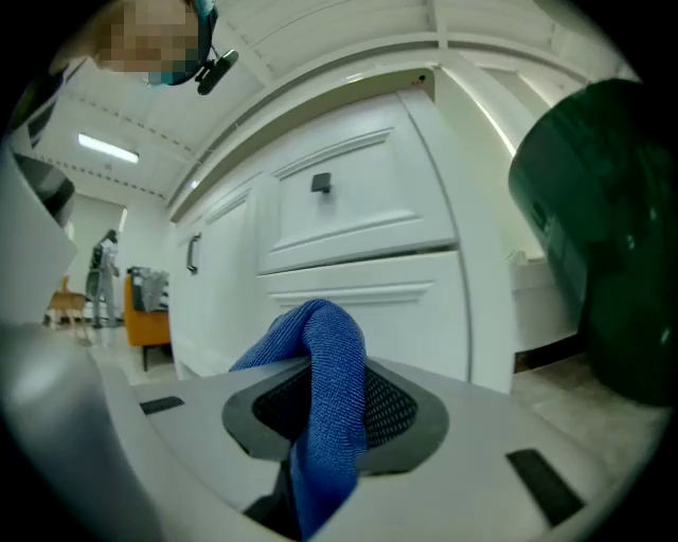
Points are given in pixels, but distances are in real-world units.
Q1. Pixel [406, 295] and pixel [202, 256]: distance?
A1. Approx. 49.7 centimetres

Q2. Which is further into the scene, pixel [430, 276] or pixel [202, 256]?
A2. Pixel [202, 256]

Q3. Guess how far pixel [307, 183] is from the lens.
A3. Approx. 23.7 centimetres

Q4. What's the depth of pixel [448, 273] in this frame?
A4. Approx. 15.2 centimetres

